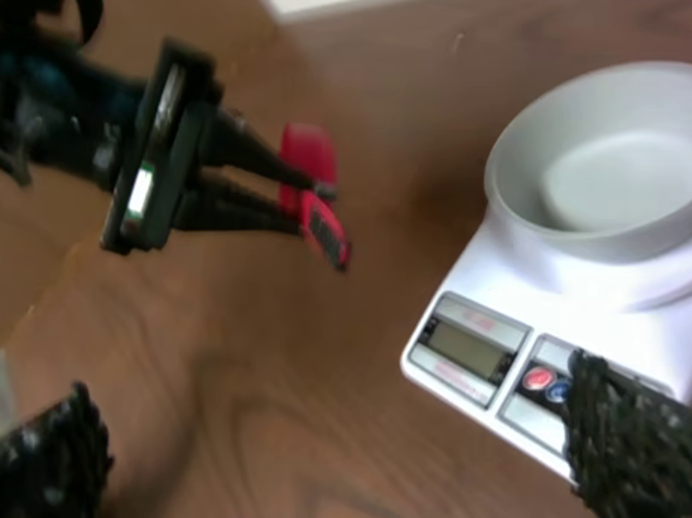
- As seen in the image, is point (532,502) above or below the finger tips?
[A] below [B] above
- A
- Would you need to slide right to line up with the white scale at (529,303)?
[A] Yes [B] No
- A
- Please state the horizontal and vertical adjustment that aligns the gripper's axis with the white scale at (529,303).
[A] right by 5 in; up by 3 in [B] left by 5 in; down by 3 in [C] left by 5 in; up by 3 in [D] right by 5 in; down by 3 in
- D
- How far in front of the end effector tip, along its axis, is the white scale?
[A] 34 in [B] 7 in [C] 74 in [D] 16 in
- B
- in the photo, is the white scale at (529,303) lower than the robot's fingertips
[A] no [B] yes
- A
